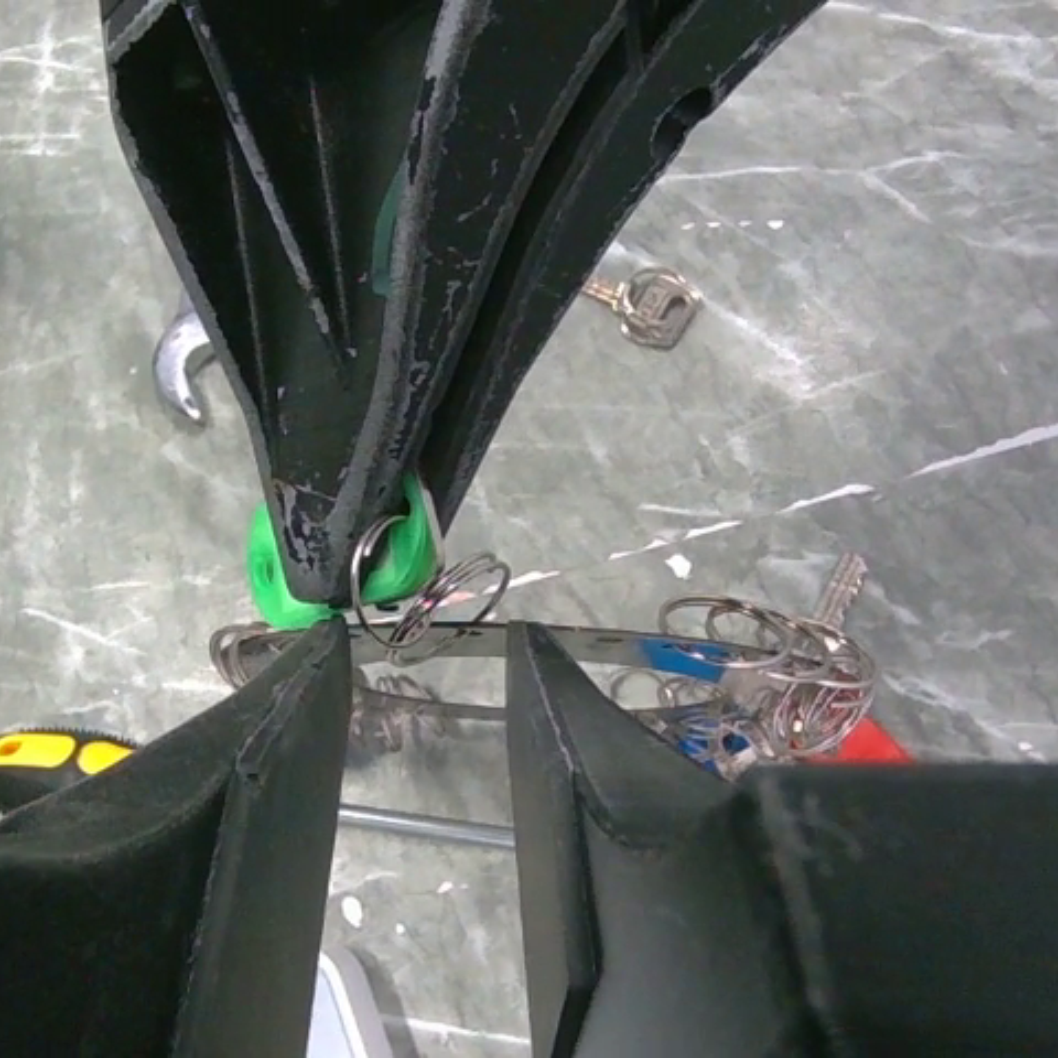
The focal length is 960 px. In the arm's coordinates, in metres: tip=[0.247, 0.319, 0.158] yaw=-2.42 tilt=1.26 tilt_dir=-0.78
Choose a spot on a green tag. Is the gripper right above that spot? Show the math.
Green tag: at (400, 574)
Spot straight below the gripper: (549, 773)
Offset right in the image ≈ 0.001 m
Offset up in the image ≈ 0.004 m
Image right, in the arm's axes = (cos(yaw), sin(yaw)) = (cos(-2.42), sin(-2.42)) = (-0.751, -0.661)
Image up, in the arm's axes = (-sin(yaw), cos(yaw)) = (0.661, -0.751)
Move = offset right · image right + offset up · image up = 0.001 · (-0.751, -0.661) + 0.004 · (0.661, -0.751) = (0.002, -0.004) m
New position = tip + move = (0.247, 0.319) + (0.002, -0.004) = (0.249, 0.315) m
Length of the move = √(0.002² + (-0.004)²) = 0.004 m
Lined up (within 0.02 m)? 0.004 < 0.02, so yes
